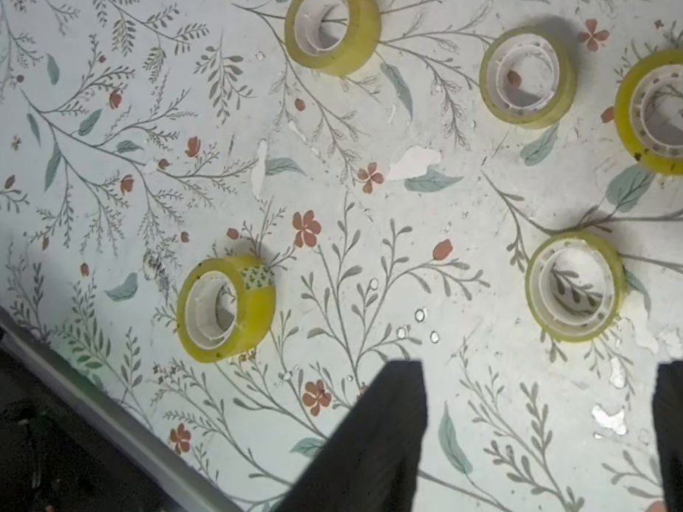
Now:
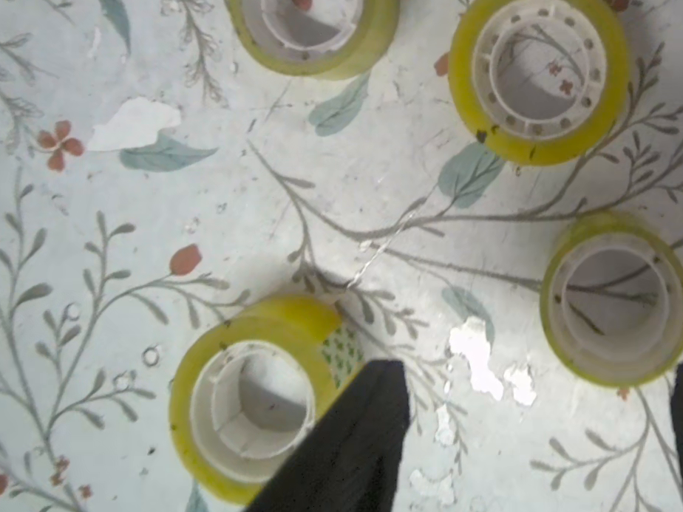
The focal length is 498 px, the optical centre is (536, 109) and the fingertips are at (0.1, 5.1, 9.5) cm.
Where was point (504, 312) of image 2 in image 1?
[657, 287]
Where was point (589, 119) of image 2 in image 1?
out of view
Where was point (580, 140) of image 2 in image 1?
out of view
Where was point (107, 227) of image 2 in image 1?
[396, 229]
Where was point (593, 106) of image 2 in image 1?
out of view
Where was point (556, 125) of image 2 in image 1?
out of view
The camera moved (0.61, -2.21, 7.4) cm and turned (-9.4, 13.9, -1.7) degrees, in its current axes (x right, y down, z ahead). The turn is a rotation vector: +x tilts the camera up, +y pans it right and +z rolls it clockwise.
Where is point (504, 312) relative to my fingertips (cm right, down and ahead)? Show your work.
In image 1: (657, 287)
Lens distortion: small
Corrected for the turn = (657, 287) rotated by (9.4, -13.9, 1.7) degrees = (527, 197)
Disparity in y = 197 - 312 = -115 px
Pixels from centre = 197 - 109 = 88 px
Depth = (focal length × move down - pixels from centre × move ahead) / disparity = (498 × (-2.21) - 88 × 7.4) / (-115) = (-1100.58 - 651.2) / (-115) = -1751.78 / (-115) = 15.2 cm
Right of the camera ≈ -1.0 cm
Down from the camera ≈ 5.8 cm
Offset = (right, down, depth) - fingertips = (-1.0, 5.8, 15.2) - (0.1, 5.1, 9.5) = (-1.1, 0.7, 5.7) cm
Between the fingers? no
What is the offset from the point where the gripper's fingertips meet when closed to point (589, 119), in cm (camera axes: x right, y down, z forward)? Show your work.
In image 1: out of view, so can't triangulate
Depth ≈ 13.1 cm
Right of the camera = (x - centre x) × depth / focal length = (589 - 536) × 13.1 / 498 = 1.4 cm
Down from the camera = (y - centre y) × depth / focal length = (119 - 109) × 13.1 / 498 = 0.3 cm
Offset = (right, down, depth) - fingertips = (1.4, 0.3, 13.1) - (0.1, 5.1, 9.5) = (1.3, -4.8, 3.6) cm
Between the fingers? no
